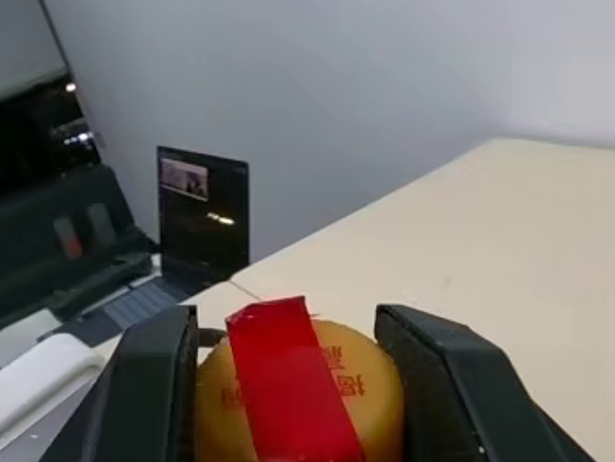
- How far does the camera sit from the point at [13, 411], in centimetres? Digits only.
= 14.1
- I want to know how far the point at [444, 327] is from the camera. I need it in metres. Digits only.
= 0.087
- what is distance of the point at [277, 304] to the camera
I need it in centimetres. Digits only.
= 9.1
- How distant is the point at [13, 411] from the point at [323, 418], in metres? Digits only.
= 0.091
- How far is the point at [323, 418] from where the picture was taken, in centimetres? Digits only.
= 7.8
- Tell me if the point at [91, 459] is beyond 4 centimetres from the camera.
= yep
